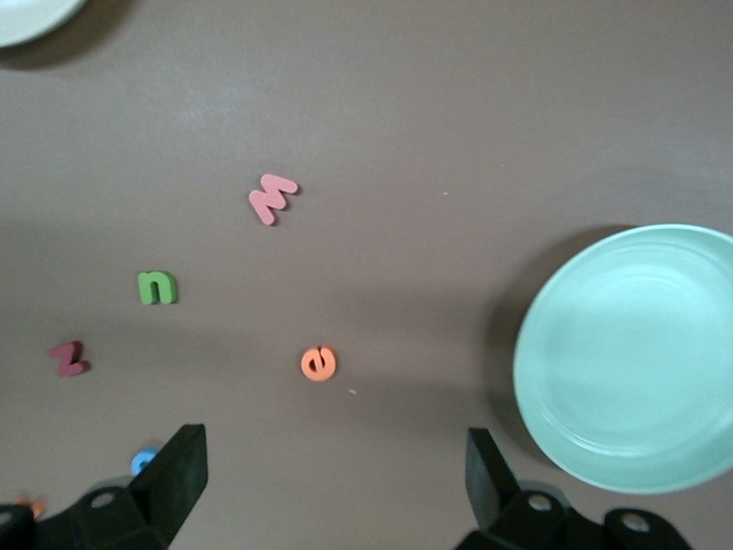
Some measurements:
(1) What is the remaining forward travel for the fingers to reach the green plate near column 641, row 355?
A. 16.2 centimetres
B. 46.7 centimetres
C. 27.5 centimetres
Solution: A
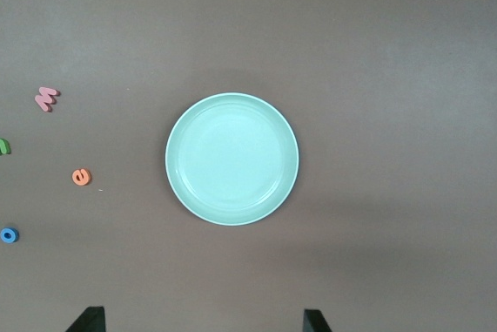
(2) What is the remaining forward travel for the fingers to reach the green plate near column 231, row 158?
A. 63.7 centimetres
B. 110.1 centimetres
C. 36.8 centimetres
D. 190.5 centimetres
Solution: C
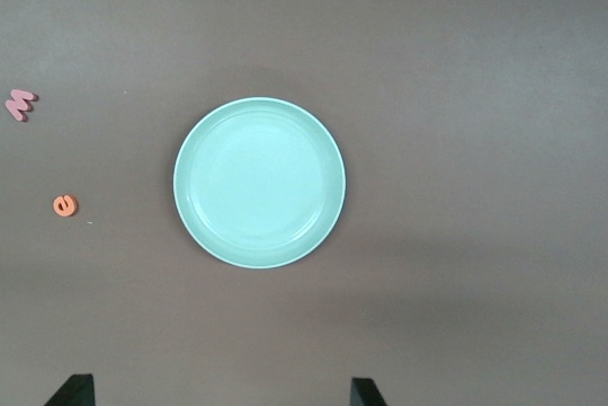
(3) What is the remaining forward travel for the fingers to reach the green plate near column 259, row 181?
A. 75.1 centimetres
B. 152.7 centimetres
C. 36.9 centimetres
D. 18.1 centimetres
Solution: C
